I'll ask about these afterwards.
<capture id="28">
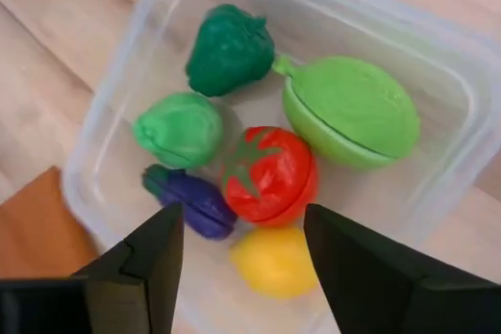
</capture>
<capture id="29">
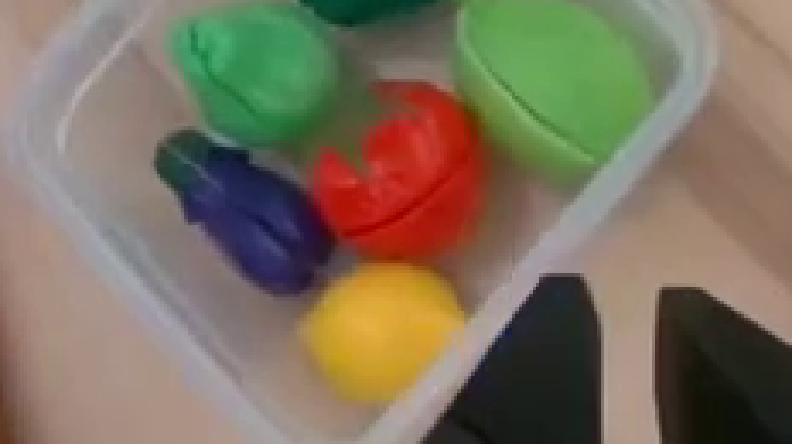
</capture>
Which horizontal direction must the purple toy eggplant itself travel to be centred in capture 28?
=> right
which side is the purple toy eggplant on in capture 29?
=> left
